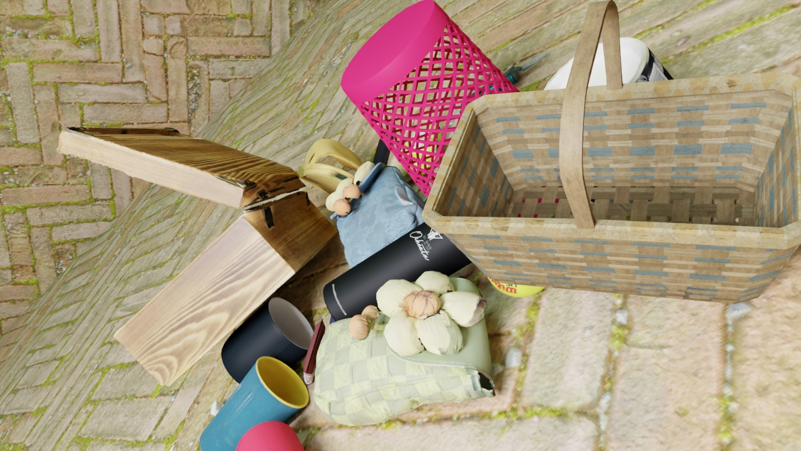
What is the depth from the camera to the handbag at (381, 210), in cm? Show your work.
Opposite edges: (344, 253), (424, 202)
True size parallel to the image plane: about 11.8 cm
Apparent size = sqrt((424 - 344)^2 + (253 - 202)^2) = 95 px
Focal length: about 570 px
Distance = focal length * true size / apparent size = 570 * 11.8 / 95 = 70.8 cm
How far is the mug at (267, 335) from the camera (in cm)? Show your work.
Opposite edges: (233, 378), (302, 313)
True size parallel to the image plane: about 12.6 cm
Apparent size = sqrt((302 - 233)^2 + (378 - 313)^2) = 95 px
Distance = focal length * true size / apparent size = 570 * 12.6 / 95 = 75.6 cm
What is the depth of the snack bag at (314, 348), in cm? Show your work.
Opposite edges: (320, 320), (306, 384)
True size parallel to the image plane: about 7.3 cm
Apparent size = sqrt((320 - 306)^2 + (384 - 320)^2) = 66 px
Distance = focal length * true size / apparent size = 570 * 7.3 / 66 = 63.0 cm
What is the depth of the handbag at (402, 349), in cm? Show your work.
Opposite edges: (314, 356), (490, 355)
True size parallel to the image plane: about 16.2 cm
Apparent size = sqrt((490 - 314)^2 + (356 - 355)^2) = 176 px
Distance = focal length * true size / apparent size = 570 * 16.2 / 176 = 52.5 cm
